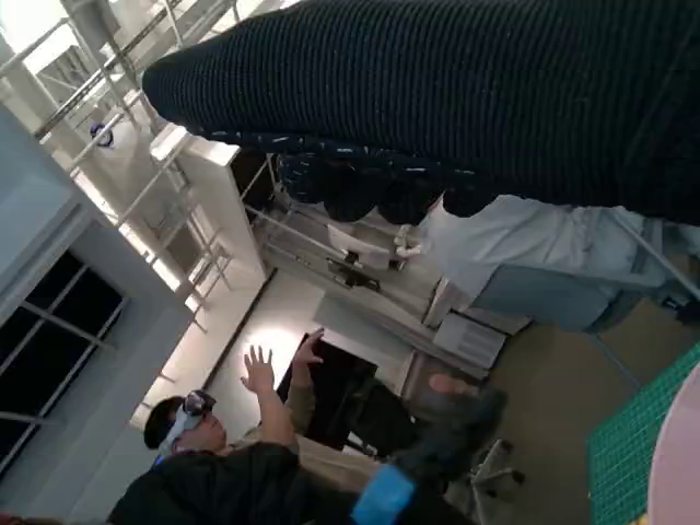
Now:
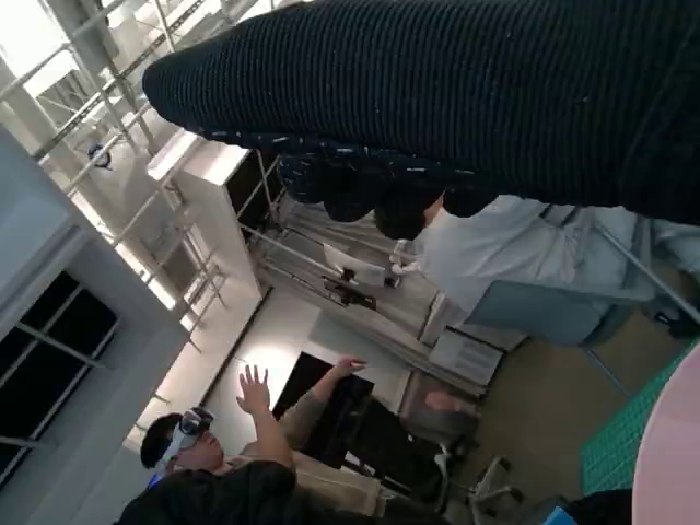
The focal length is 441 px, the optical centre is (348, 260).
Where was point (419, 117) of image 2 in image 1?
on the gripper
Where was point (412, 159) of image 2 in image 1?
on the gripper
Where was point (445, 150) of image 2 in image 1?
on the gripper
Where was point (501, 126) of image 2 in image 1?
on the gripper
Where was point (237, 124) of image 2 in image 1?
on the gripper
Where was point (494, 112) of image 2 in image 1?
on the gripper
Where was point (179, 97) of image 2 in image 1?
on the gripper
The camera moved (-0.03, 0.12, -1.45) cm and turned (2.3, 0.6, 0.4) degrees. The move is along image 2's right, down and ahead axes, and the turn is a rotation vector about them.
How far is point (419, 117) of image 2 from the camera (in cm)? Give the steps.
Match in image 1: it moves with the camera, so can't triangulate
Estimated depth ~ 7.3 cm
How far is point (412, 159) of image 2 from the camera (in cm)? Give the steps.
Match in image 1: it moves with the camera, so can't triangulate
Estimated depth ~ 7.7 cm
